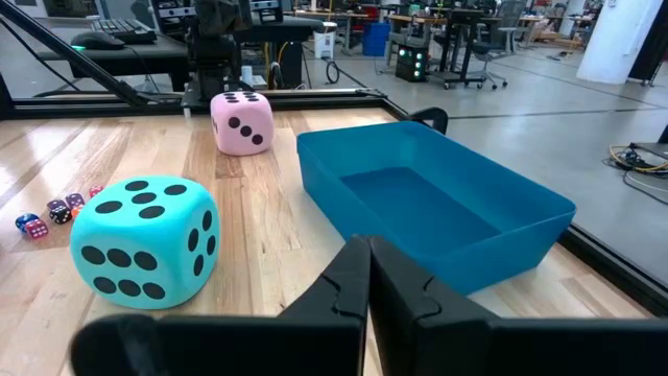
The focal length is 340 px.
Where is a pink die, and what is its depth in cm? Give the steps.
Pixel: (242, 119)
Opposite edges: (213, 125), (272, 120)
Apparent span = sqrt((272 - 213)^2 + (125 - 120)^2) = 59 px
Real span: about 8.6 cm
Depth = focal length * real span / apparent span = 340 * 8.6 / 59 = 49.6 cm
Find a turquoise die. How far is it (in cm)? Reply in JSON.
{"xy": [144, 239], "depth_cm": 22.4}
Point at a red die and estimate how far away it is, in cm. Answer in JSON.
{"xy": [36, 228], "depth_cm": 32.7}
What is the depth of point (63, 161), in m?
0.470
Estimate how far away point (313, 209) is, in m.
0.399
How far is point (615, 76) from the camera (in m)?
4.818
